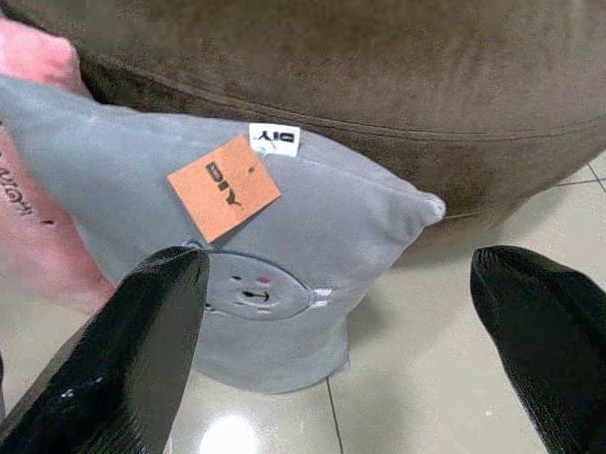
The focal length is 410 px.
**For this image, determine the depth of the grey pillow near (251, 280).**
254 millimetres

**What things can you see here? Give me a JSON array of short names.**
["grey cushion with a face", "orange paper tag", "small white label", "pink plush item", "large brown padded object", "pale tiled floor", "two black gripper fingers"]

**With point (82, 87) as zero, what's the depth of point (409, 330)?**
243 millimetres

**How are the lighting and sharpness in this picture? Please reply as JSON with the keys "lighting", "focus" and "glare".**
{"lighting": "bright enough to see everything clearly", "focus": "slightly soft and grainy", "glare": "a bright reflection near the bottom left"}

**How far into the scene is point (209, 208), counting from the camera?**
211 millimetres

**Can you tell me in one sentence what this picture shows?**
Two dark gripper fingers reach toward a grey cushion with a small smiling face and an orange tag, next to a pink plush item and a large brown padded object on a shiny tiled floor.

